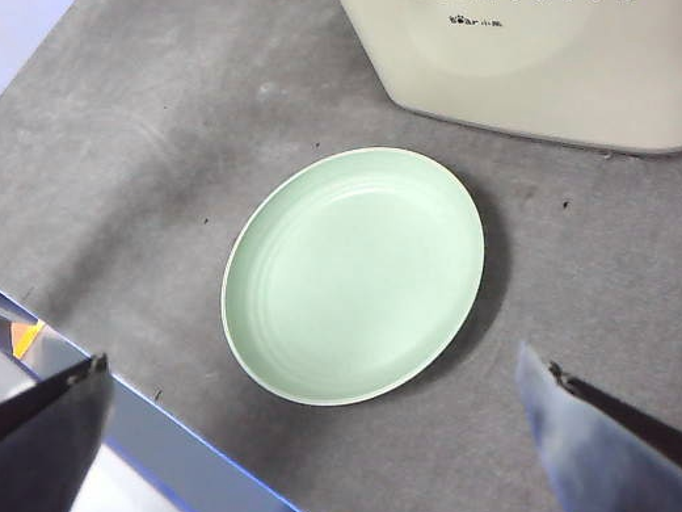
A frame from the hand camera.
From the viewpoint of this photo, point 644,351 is 336 mm away.
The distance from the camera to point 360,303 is 414 mm.
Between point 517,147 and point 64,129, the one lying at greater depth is point 64,129.
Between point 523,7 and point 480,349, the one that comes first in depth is point 523,7.
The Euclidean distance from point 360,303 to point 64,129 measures 477 mm.
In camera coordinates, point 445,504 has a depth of 342 mm.
